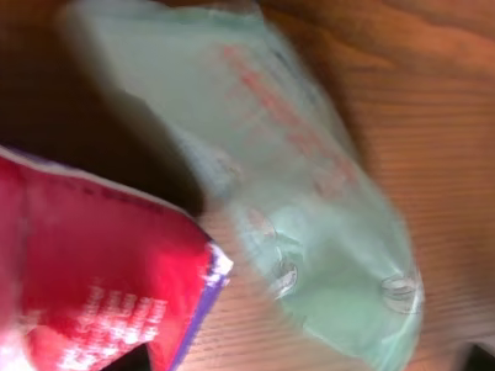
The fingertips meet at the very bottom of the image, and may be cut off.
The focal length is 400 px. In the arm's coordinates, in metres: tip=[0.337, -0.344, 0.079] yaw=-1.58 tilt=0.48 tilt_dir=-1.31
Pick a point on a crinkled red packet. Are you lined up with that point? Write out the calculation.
Crinkled red packet: pixel (69, 271)
Spot straight below the gripper: (211, 243)
Error right in the image: about -0.047 m
Error up in the image: about 0.021 m (measured parallel to the ground, though from here the point appears below the landing spot)
Image right, in the arm's axes = (cos(yaw), sin(yaw)) = (cos(-1.58), sin(-1.58)) = (-0.009, -1.000)
Image up, in the arm's axes = (-sin(yaw), cos(yaw)) = (1.000, -0.009)
Move = error right * image right + error up * image up = -0.047 * (-0.009, -1.000) + 0.021 * (1.000, -0.009) = (0.021, 0.047) m
New position = tip + move = (0.337, -0.344) + (0.021, 0.047) = (0.358, -0.297) m
Distance to move = sqrt(0.021^2 + 0.047^2) = 0.051 m
Lined up (within 0.02 m)? 0.051 >= 0.02, so no
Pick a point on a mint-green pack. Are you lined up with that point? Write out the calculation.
Mint-green pack: pixel (200, 61)
Spot straight below the gripper: (211, 243)
Error right in the image: about 0.000 m
Error up in the image: about 0.071 m
Image right, in the arm's axes = (cos(yaw), sin(yaw)) = (cos(-1.58), sin(-1.58)) = (-0.009, -1.000)
Image up, in the arm's axes = (-sin(yaw), cos(yaw)) = (1.000, -0.009)
Move = error right * image right + error up * image up = 0.000 * (-0.009, -1.000) + 0.071 * (1.000, -0.009) = (0.071, -0.001) m
New position = tip + move = (0.337, -0.344) + (0.071, -0.001) = (0.408, -0.345) m
Distance to move = sqrt(0.071^2 + (-0.001)^2) = 0.071 m
Lined up (within 0.02 m)? 0.071 >= 0.02, so no
